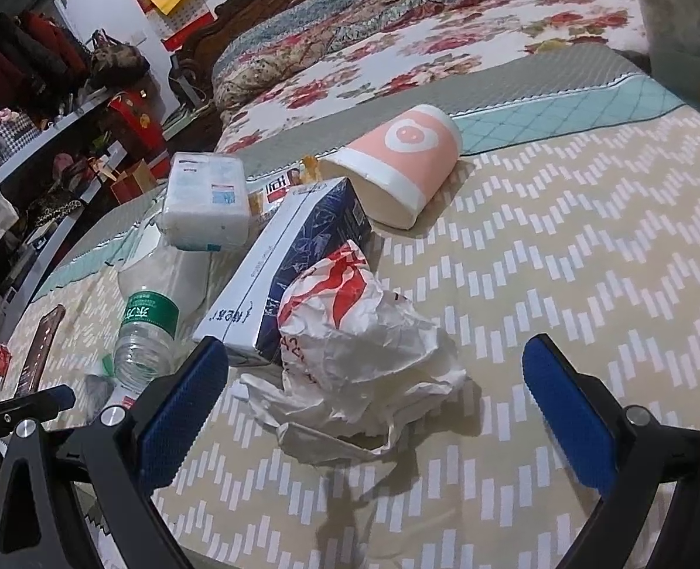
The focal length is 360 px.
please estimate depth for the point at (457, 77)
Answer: 40.3 cm
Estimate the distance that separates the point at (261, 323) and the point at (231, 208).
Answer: 11.9 cm
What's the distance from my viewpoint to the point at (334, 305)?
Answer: 12.6 cm
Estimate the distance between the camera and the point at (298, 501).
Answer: 14.3 cm
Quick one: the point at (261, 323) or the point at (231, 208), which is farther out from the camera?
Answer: the point at (231, 208)
